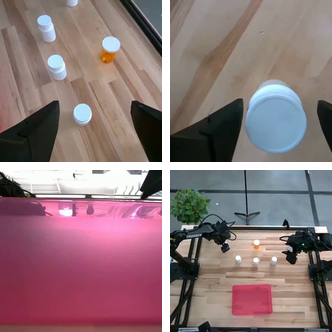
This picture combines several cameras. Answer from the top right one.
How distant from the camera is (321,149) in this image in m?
0.145

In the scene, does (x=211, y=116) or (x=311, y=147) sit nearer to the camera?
(x=211, y=116)

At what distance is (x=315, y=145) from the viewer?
0.477 ft

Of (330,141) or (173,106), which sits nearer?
(330,141)

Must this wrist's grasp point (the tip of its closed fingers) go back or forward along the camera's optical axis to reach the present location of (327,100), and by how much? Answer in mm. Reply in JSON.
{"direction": "forward", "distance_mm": 33}

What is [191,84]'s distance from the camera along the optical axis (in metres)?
0.159

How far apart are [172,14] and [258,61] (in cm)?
9.8

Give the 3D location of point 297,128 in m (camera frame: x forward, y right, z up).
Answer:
(0.082, 0.027, -0.028)

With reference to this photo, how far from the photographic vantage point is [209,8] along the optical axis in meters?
0.150

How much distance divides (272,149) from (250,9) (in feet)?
0.416

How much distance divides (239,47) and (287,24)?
0.052m

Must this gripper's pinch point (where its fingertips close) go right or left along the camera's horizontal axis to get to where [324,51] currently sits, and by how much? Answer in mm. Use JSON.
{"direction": "right", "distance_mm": 49}

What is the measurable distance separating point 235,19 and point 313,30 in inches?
3.07

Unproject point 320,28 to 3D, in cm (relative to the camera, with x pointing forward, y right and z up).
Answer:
(13.6, 6.8, 5.2)

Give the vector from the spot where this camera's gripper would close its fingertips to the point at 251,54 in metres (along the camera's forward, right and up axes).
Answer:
(0.040, -0.023, 0.047)

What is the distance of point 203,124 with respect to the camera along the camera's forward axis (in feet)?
0.228

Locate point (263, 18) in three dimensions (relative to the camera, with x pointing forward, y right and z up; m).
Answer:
(0.143, 0.013, 0.062)

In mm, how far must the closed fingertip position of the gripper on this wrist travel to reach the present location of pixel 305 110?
50

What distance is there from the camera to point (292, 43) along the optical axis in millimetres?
141

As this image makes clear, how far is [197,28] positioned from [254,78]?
76mm

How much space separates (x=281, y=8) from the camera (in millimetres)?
139

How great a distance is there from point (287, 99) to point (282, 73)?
2.61 inches

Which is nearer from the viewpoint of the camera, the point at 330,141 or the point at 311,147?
the point at 330,141

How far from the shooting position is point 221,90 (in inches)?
6.10

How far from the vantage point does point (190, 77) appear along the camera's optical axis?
0.158 m
